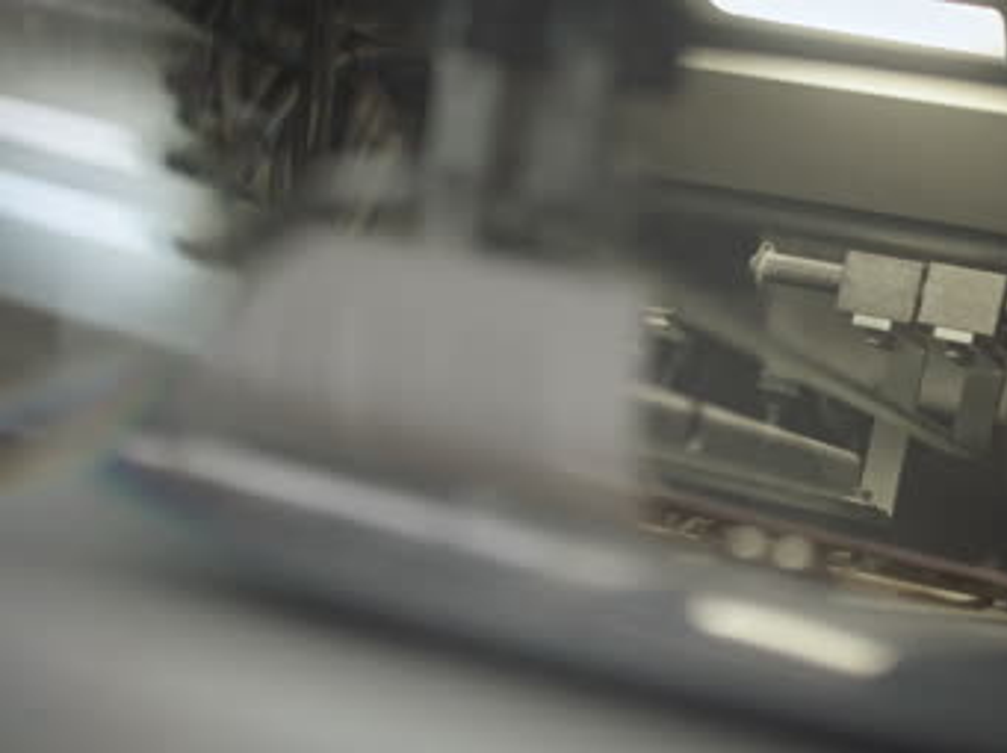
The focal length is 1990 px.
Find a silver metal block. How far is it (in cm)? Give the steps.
Position in the image: (964, 299)
Opposite edges: (922, 296), (1002, 305)
Size in the image = sqrt((1002 - 922)**2 + (305 - 296)**2) = 81 px
Actual size ~ 2.2 cm
Depth = focal length * actual size / size in the image = 1990 * 2.2 / 81 = 54.0 cm
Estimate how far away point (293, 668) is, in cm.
40.6
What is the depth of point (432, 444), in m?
0.475
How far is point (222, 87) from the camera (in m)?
0.594
